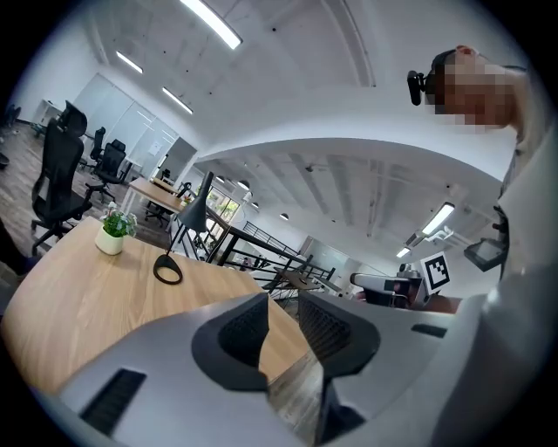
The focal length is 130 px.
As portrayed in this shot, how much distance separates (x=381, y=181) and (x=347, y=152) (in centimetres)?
223.0

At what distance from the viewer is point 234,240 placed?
57.43 inches

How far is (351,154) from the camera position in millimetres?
1013

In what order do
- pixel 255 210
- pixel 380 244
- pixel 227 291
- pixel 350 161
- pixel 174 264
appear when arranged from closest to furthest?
pixel 174 264, pixel 227 291, pixel 350 161, pixel 380 244, pixel 255 210

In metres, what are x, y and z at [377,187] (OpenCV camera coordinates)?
(2.360, -0.920, 2.702)

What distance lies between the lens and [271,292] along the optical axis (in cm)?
245.8

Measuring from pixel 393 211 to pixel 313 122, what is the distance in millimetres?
3385

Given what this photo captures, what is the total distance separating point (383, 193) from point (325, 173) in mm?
1641

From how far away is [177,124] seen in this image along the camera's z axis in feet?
10.28

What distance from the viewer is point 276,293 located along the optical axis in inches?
105.96

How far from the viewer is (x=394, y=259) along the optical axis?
4572 mm

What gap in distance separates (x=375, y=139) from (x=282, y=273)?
83.48 inches

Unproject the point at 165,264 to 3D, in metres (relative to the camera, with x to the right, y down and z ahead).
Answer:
(-0.565, 0.191, 0.507)

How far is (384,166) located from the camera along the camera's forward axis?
2041 millimetres

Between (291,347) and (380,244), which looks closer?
(291,347)

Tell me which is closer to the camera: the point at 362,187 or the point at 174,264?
the point at 174,264

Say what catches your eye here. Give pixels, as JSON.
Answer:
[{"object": "table", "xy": [87, 288]}]

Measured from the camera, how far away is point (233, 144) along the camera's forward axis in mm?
2504
